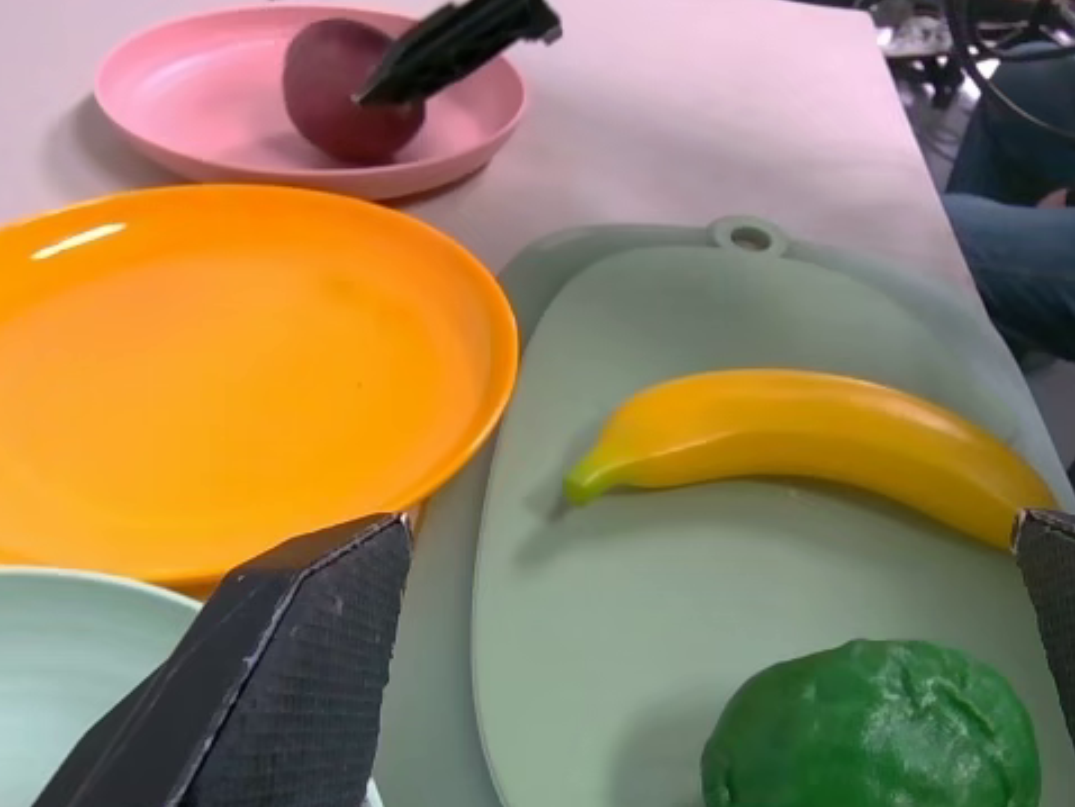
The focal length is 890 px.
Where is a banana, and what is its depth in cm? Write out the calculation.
Pixel: (720, 425)
Edge pixels: (602, 427), (1038, 475)
Size in the image = √((1038 - 602)² + (475 - 427)²) = 439 px
Physical size ≈ 13.7 cm
Distance from the camera = focal length · physical size / size in the image = 890 · 13.7 / 439 = 27.8 cm
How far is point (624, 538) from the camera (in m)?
0.262
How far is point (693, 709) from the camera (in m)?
0.223
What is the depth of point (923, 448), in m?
0.274
